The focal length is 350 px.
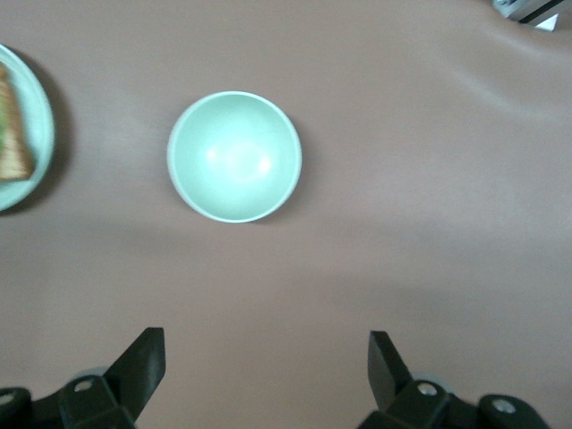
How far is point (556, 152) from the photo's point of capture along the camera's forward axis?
0.431 metres

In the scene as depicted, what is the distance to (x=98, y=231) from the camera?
16.34 inches

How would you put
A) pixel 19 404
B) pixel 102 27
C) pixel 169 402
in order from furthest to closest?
pixel 169 402, pixel 102 27, pixel 19 404

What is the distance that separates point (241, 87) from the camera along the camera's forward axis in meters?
0.407

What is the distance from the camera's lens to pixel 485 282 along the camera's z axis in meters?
0.443

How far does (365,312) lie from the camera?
17.28 inches

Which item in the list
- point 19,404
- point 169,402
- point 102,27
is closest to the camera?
point 19,404

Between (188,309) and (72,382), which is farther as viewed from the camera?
(188,309)

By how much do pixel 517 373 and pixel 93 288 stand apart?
0.557 meters

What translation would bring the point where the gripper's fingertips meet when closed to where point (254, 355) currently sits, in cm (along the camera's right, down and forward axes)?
(-3.3, 11.1, 27.3)

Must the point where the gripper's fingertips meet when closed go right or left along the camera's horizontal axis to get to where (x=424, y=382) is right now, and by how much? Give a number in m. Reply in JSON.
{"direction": "right", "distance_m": 0.053}

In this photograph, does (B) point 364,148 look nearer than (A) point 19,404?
No

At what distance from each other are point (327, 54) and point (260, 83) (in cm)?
8.7

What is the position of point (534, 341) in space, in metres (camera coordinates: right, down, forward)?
(0.325, 0.163, 0.453)

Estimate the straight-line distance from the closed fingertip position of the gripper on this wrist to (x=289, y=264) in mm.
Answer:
265

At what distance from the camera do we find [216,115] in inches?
14.90

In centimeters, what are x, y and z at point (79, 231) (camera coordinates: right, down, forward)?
(-25.3, 1.5, 41.4)

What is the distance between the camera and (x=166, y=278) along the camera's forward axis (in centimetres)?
42.4

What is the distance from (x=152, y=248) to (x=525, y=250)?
471mm

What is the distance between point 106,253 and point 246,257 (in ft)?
0.554

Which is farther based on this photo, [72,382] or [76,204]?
[76,204]

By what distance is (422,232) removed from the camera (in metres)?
0.433

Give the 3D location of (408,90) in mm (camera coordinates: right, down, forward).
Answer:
(145, -154, 416)

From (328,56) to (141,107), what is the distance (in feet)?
0.747

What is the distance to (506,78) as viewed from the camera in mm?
420

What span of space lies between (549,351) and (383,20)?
47.5 cm

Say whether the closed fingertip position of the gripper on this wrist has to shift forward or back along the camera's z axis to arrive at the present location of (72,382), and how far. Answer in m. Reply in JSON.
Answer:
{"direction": "back", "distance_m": 0.059}
